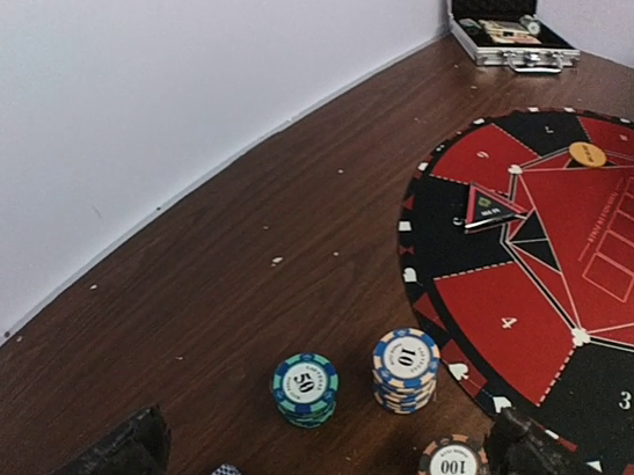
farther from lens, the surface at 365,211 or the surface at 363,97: The surface at 363,97.
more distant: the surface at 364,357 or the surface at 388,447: The surface at 364,357.
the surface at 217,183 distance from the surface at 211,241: 10 centimeters.
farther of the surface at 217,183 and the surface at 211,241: The surface at 217,183.
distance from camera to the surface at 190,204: 45 centimeters.
